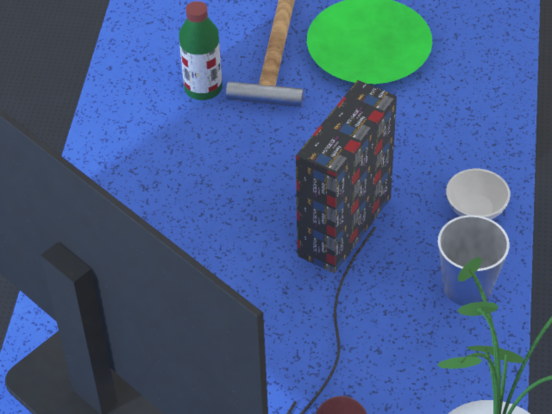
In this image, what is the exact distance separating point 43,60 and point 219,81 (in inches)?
49.35

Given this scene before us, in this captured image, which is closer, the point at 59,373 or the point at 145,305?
the point at 145,305

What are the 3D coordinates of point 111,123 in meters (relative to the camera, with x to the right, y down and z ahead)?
(-0.237, -0.120, 2.091)

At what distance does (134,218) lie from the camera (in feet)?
4.626

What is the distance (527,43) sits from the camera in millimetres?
2178

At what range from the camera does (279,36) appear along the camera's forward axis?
85.19 inches

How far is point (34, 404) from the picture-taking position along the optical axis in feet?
5.826

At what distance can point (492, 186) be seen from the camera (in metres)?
1.977

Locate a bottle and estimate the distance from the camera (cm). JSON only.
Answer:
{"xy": [200, 53], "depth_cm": 204.5}

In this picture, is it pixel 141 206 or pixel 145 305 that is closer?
pixel 145 305

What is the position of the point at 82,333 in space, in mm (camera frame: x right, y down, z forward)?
(-219, 143, 1635)

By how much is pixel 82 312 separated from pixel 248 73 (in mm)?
656

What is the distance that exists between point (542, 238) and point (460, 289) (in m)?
1.118

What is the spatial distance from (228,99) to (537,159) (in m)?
1.125

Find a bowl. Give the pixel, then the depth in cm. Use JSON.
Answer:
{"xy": [478, 193], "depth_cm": 198.5}

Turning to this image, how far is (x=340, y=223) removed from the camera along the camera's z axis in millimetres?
1844

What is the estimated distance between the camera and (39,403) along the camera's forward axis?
5.830 feet

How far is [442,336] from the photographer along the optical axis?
1839 mm

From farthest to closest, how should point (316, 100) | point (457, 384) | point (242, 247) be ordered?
point (316, 100) → point (242, 247) → point (457, 384)
